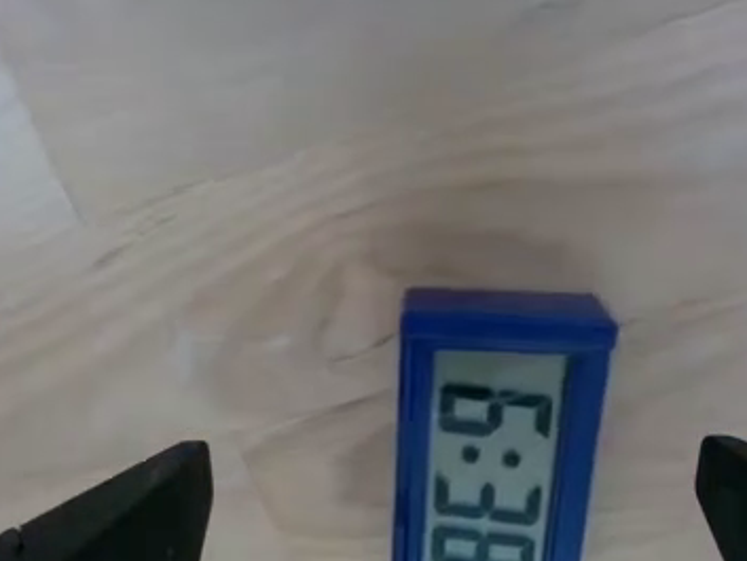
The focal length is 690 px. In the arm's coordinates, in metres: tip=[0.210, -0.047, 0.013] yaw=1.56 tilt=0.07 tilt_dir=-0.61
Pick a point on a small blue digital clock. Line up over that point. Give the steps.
Small blue digital clock: pixel (500, 464)
Spot straight below the gripper: (447, 407)
Offset right in the picture ~ 0.011 m
Offset up in the picture ~ -0.012 m
Picture right, in the arm's axes = (cos(yaw), sin(yaw)) = (cos(1.56), sin(1.56)) = (0.011, 1.000)
Picture up, in the arm's axes = (-sin(yaw), cos(yaw)) = (-1.000, 0.011)
Move = offset right * picture right + offset up * picture up = 0.011 * (0.011, 1.000) + (-0.012) * (-1.000, 0.011) = (0.012, 0.011) m
Goal = tip + move = (0.210, -0.047) + (0.012, 0.011) = (0.222, -0.036) m
Length of the move = sqrt(0.012**2 + 0.011**2) = 0.016 m
Lined up before moving (within 0.02 m)? 0.016 < 0.02, so yes
